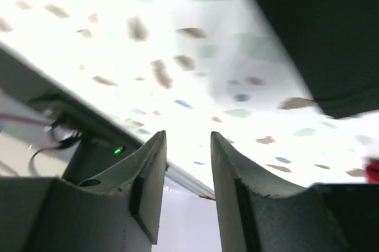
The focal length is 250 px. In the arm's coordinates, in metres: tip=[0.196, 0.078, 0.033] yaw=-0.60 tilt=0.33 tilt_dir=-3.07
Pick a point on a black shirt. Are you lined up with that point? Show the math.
Black shirt: pixel (322, 21)
Spot straight below the gripper: (200, 94)
Gap right in the picture ~ 0.045 m
Gap up in the picture ~ 0.077 m
Picture right, in the arm's axes = (cos(yaw), sin(yaw)) = (cos(-0.60), sin(-0.60)) = (0.825, -0.565)
Picture up, in the arm's axes = (-sin(yaw), cos(yaw)) = (0.565, 0.825)
Move = gap right * picture right + gap up * picture up = 0.045 * (0.825, -0.565) + 0.077 * (0.565, 0.825) = (0.081, 0.038) m
Goal = tip + move = (0.196, 0.078) + (0.081, 0.038) = (0.277, 0.116) m
Distance to move = sqrt(0.081**2 + 0.038**2) = 0.089 m
Lined up (within 0.02 m)? 0.089 >= 0.02, so no
